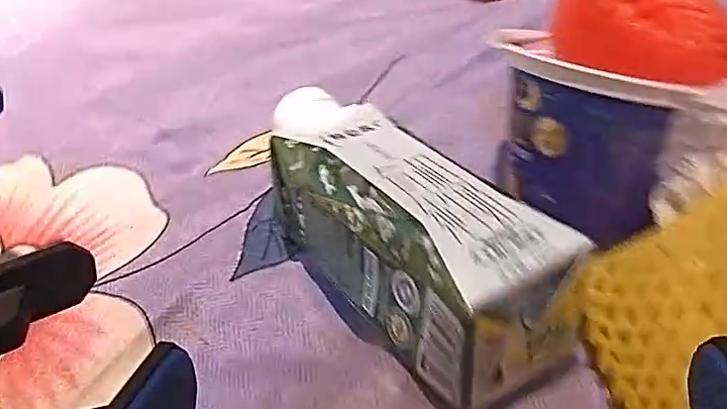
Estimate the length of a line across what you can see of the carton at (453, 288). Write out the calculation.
True span ~ 12.2 cm
Edges: (273, 178), (570, 360)
Apparent span = sqrt((570 - 273)**2 + (360 - 178)**2) = 348 px
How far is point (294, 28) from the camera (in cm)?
33.8
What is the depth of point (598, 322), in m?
0.187
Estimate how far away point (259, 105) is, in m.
0.292
